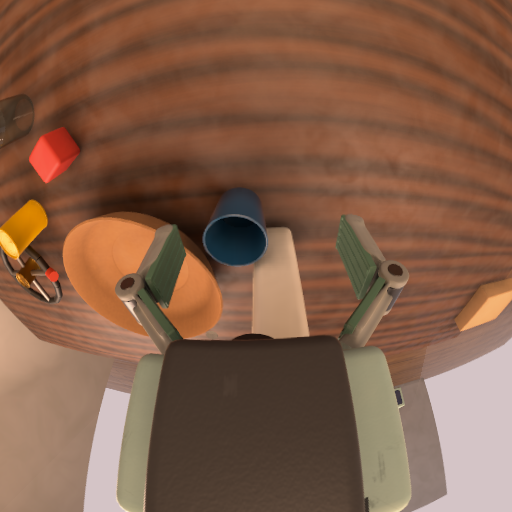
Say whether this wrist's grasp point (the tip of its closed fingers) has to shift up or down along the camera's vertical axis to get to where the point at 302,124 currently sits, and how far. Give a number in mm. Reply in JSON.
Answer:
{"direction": "up", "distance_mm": 129}

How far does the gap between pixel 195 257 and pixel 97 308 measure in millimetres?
253

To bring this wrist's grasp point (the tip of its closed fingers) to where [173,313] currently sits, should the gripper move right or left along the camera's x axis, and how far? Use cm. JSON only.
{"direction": "left", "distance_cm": 15.5}

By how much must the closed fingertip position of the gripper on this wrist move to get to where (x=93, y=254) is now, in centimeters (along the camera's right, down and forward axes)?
(-26.8, 1.1, 17.3)

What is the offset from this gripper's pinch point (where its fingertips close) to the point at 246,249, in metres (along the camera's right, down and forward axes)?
(-0.013, 0.006, 0.128)

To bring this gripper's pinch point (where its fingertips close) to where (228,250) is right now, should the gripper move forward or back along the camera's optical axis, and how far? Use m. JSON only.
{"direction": "forward", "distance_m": 0.126}

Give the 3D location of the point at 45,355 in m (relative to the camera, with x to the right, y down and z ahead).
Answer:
(-1.337, 0.632, 0.909)

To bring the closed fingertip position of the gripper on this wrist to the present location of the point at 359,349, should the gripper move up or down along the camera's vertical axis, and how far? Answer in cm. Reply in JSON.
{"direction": "down", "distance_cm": 3.8}

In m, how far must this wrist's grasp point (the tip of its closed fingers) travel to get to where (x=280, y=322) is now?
0.090

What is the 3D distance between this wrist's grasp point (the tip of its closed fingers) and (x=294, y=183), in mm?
154

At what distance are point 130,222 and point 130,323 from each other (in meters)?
0.248

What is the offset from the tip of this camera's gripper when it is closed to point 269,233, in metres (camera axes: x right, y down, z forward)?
(0.015, -0.015, 0.152)

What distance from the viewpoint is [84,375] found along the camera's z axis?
1.224 metres

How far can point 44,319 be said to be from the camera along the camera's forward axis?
0.541m

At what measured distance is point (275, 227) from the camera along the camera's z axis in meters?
0.300

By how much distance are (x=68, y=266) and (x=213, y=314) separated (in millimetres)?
245

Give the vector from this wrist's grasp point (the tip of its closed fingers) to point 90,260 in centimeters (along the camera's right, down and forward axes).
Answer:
(-27.8, 2.1, 17.5)

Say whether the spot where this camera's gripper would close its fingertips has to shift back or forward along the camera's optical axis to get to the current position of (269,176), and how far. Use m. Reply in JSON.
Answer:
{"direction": "forward", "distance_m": 0.122}

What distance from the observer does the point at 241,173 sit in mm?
256

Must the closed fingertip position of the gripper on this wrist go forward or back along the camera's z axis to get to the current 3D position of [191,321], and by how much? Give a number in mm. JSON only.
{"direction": "forward", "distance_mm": 241}
